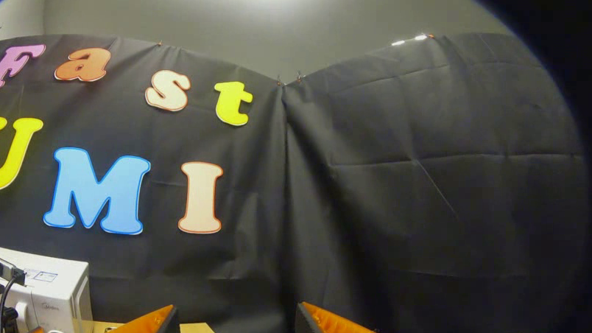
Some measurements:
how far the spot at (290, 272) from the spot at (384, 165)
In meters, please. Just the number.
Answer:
0.550
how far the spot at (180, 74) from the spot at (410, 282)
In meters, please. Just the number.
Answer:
1.250
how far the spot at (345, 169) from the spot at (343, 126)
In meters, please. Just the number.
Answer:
0.200
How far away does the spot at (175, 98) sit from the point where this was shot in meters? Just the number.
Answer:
0.854
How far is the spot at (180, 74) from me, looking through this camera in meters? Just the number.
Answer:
0.902
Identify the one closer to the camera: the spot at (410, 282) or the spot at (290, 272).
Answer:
spot at (410, 282)
